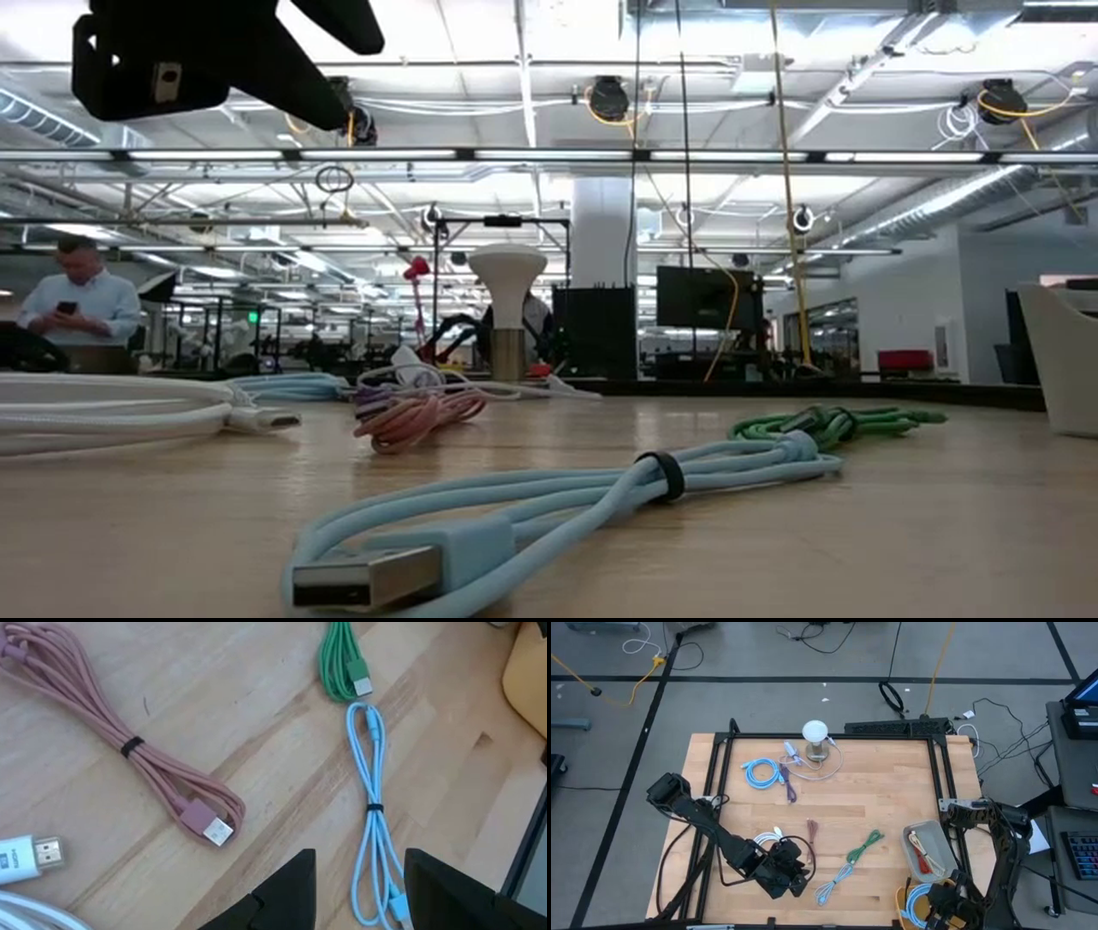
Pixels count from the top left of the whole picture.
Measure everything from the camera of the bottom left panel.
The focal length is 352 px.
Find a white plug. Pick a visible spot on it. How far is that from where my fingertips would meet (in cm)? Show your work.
Where the fingertips would meet: at (359, 860), depth ≈ 11.0 cm
White plug: at (20, 855), depth ≈ 16.0 cm
Ahead = object depth − fingertip depth = 16.0 − 11.0 = 5.0 cm
Right of the fingertips ≈ -15.1 cm
Down from the fingertips ≈ 0.7 cm
Distance = √(ahead² + right² + down²) = √(5.0² + (-15.1)² + 0.7²) = 15.9 cm
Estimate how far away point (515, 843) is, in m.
0.32
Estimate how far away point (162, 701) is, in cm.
21.4
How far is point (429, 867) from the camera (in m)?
0.09
